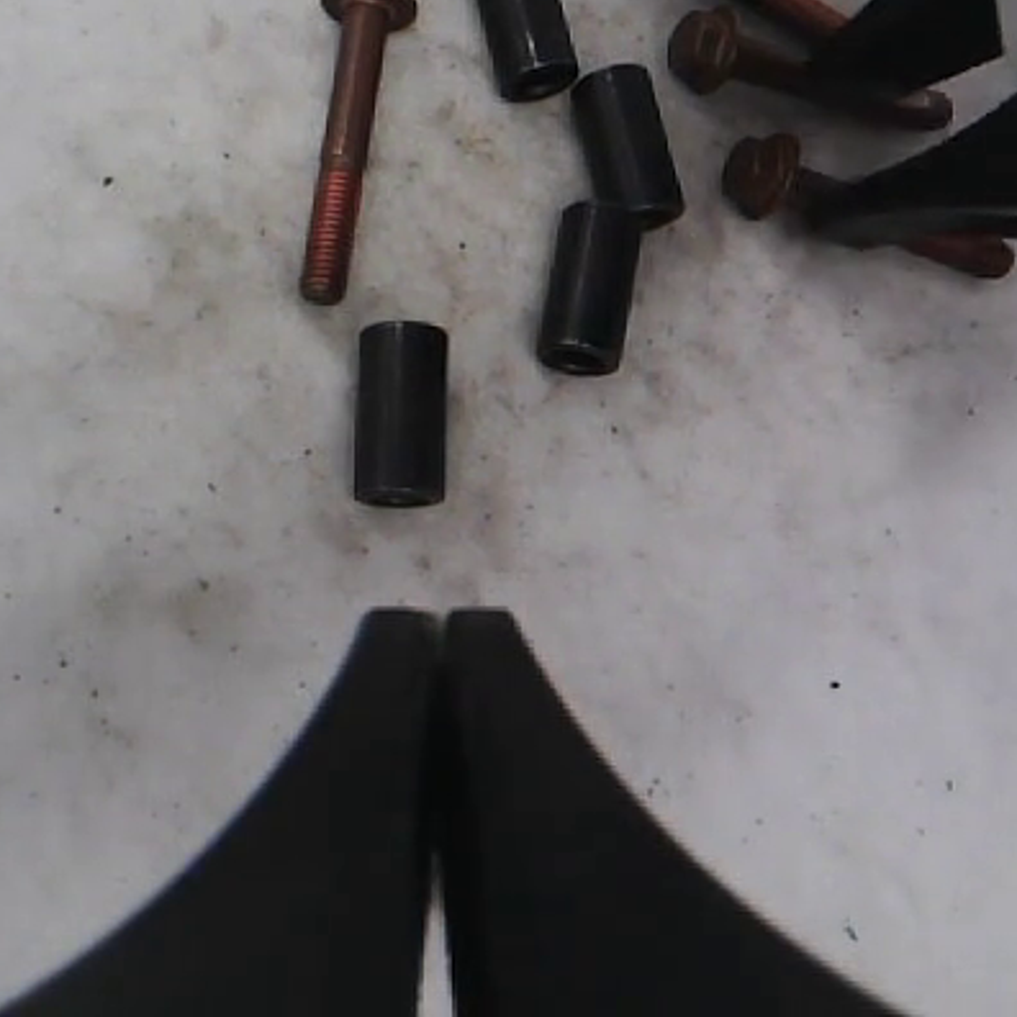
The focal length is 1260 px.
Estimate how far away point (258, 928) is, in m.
0.068
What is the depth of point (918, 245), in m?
0.296
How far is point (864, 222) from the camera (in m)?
0.269
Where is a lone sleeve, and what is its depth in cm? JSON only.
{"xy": [407, 414], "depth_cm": 23.7}
